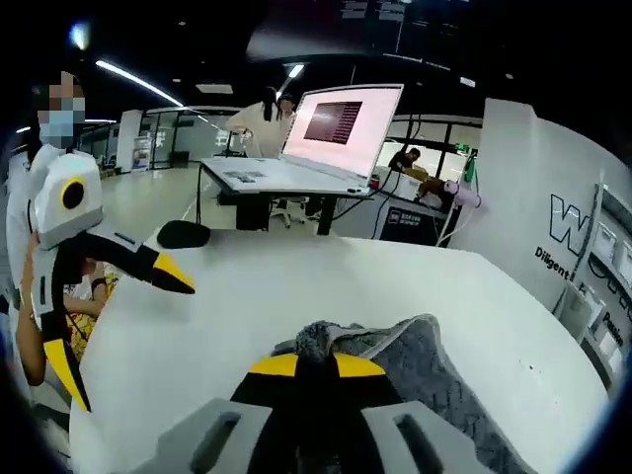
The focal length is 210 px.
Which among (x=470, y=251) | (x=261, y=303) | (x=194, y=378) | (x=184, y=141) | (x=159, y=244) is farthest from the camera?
(x=184, y=141)

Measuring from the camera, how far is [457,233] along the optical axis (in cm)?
215.3

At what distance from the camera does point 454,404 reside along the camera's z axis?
0.112 m

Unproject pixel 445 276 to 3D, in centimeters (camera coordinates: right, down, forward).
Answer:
(31.4, 5.5, 43.7)

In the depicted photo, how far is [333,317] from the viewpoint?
244mm

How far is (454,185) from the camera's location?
1.602 m

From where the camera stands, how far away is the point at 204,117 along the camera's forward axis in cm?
443.2

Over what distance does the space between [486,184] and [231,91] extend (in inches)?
221.26

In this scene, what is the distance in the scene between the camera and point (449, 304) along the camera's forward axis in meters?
0.323

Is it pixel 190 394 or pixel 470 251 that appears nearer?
pixel 190 394

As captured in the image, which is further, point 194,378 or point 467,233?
point 467,233

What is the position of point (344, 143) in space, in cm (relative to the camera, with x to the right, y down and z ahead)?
(5.8, -23.5, 39.5)

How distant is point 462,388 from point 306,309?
0.198 metres

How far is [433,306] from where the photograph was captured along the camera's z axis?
309 mm

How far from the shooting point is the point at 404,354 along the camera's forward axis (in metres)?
0.165

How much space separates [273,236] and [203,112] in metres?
6.502

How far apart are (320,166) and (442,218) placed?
2.216 meters

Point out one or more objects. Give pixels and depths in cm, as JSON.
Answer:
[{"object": "large pale pink display screen", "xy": [341, 122], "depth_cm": 40.0}]
